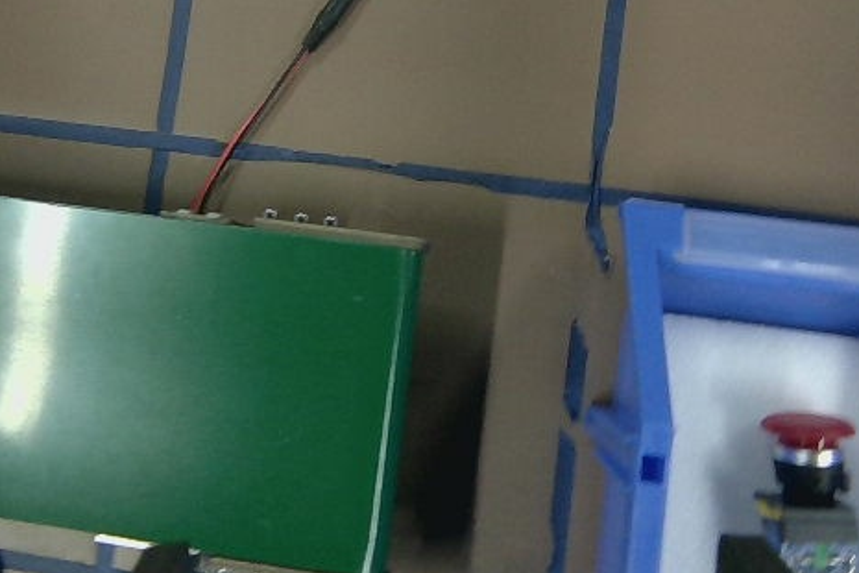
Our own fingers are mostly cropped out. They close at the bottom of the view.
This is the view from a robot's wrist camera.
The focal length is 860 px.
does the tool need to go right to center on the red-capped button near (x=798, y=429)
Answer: yes
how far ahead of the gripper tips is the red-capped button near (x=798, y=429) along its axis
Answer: About 21.7 centimeters, forward only.
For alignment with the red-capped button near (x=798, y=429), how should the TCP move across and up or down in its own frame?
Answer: Go 17.0 centimeters right and 4.6 centimeters down.
